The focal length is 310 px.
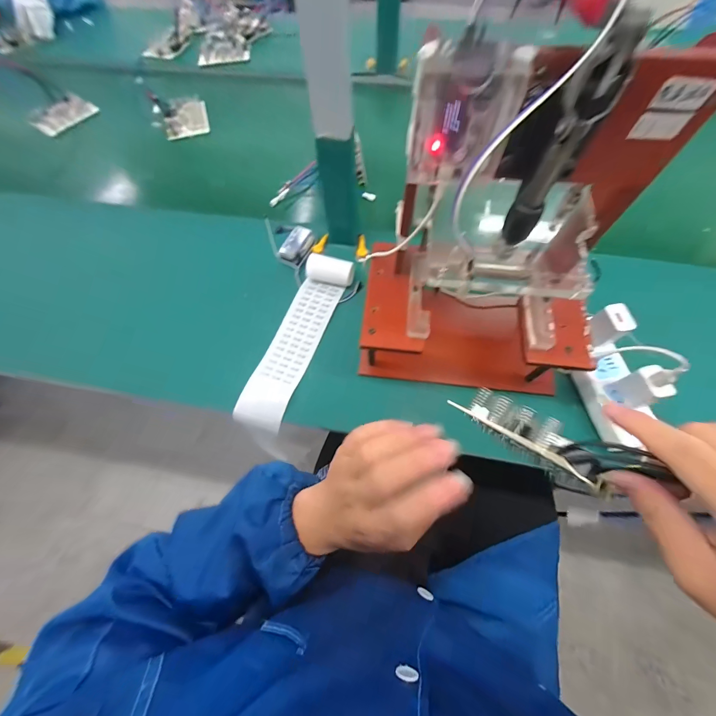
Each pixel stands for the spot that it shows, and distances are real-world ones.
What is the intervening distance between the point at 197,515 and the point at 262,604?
0.117 m

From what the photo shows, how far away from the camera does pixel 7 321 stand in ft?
3.022

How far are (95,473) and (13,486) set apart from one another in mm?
235

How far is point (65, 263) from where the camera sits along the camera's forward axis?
1032 millimetres

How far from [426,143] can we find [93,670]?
45.3 centimetres

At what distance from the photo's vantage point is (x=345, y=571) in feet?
1.254

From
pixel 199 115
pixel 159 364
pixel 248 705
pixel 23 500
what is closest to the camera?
pixel 248 705

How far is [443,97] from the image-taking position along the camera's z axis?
0.202m

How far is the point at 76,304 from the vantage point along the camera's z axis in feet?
3.702

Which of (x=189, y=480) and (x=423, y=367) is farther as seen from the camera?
(x=189, y=480)

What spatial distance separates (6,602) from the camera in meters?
0.948

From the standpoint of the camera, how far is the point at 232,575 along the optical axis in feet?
0.870

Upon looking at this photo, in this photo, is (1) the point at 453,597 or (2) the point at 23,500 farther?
(2) the point at 23,500

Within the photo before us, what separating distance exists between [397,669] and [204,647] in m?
0.169

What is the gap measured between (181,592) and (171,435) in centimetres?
109.9

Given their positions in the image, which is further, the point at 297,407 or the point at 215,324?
the point at 215,324

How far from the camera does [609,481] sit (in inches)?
7.62

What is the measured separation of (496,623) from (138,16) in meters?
1.915

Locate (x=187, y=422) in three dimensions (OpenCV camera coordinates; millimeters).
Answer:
(-663, 252, 1218)

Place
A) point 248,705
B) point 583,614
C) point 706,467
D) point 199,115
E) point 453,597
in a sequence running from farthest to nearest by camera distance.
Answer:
point 583,614 → point 199,115 → point 453,597 → point 248,705 → point 706,467

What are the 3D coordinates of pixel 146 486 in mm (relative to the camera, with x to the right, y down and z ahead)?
(-783, 474, 1160)

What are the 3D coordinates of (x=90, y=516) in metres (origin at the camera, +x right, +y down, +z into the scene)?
(-0.935, 0.555, 1.096)

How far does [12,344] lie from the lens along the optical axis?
0.974m
